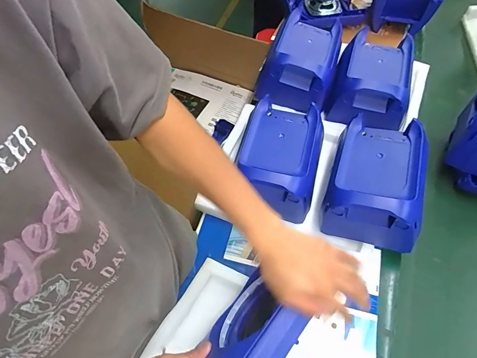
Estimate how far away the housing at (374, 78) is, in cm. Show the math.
Edge pixels: (366, 27), (348, 124)
True size ≈ 22.2 cm
Size in pixels = √((366 - 348)² + (124 - 27)²) = 99 px
Focal length ≈ 320 px
Distance from the camera = focal length · true size / size in pixels = 320 · 22.2 / 99 = 71.8 cm
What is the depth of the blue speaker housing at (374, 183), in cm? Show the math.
Edge pixels: (360, 114), (360, 241)
True size ≈ 23.5 cm
Size in pixels = 241 - 114 = 127 px
Distance from the camera = focal length · true size / size in pixels = 320 · 23.5 / 127 = 59.2 cm
